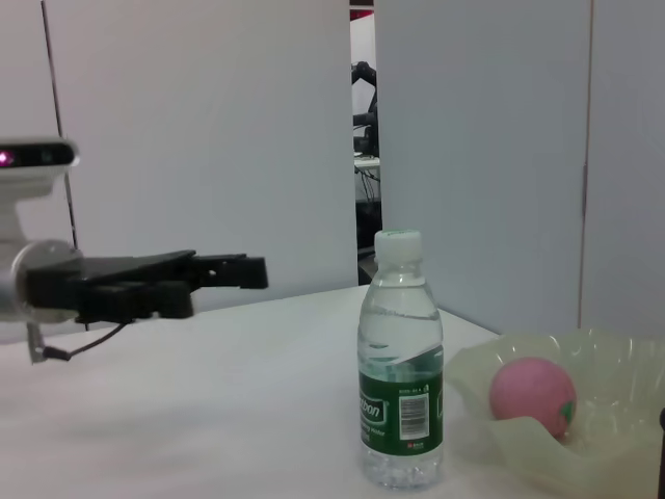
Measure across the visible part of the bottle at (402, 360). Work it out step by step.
Physical span ≈ 5.7 cm
Edges: (357, 360), (443, 360)
Apparent span = 443 − 357 = 86 px
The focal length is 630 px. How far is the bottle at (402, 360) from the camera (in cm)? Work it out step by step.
Distance from the camera = focal length × physical span / apparent span = 630 × 5.7 / 86 = 41.8 cm
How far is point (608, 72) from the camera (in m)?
0.55
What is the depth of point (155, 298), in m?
0.40
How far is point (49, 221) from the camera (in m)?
0.77
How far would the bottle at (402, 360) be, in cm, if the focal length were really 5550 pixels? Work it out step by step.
Distance from the camera = focal length × physical span / apparent span = 5550 × 5.7 / 86 = 367.8 cm
